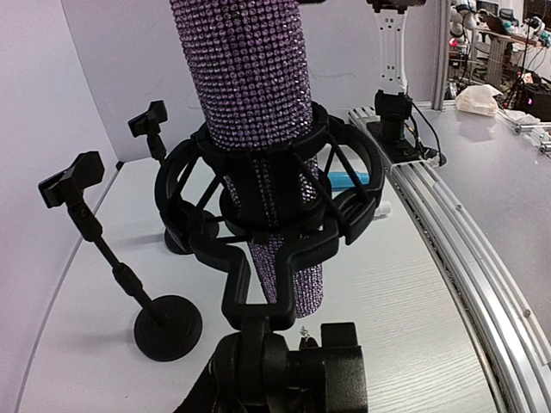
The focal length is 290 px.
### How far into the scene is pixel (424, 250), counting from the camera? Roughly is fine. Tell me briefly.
I'd say 0.44 m.

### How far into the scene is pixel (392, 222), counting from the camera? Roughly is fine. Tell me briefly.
I'd say 0.50 m.

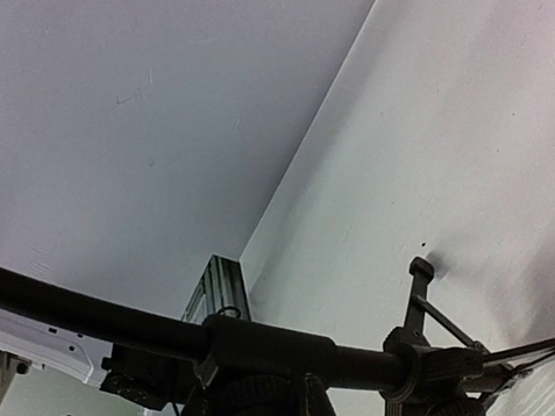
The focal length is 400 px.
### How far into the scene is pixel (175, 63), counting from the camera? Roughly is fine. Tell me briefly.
I'd say 0.44 m.

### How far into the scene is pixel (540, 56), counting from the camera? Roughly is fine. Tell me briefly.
I'd say 0.20 m.

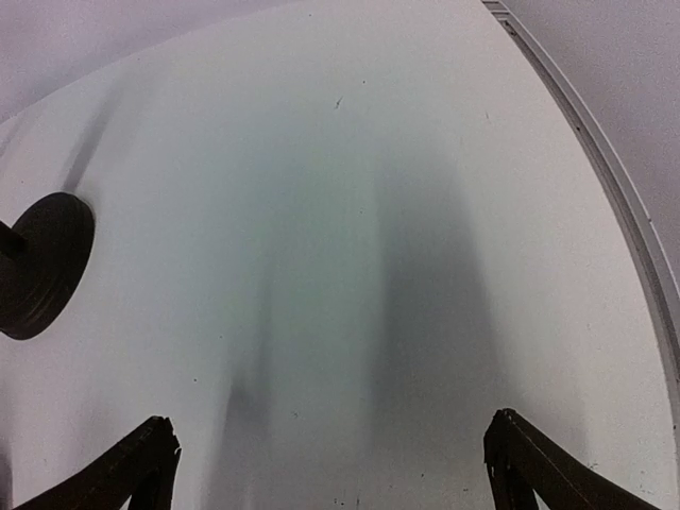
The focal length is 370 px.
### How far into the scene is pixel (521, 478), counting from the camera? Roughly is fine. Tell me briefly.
I'd say 0.08 m.

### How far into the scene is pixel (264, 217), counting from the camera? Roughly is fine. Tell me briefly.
I'd say 0.18 m.

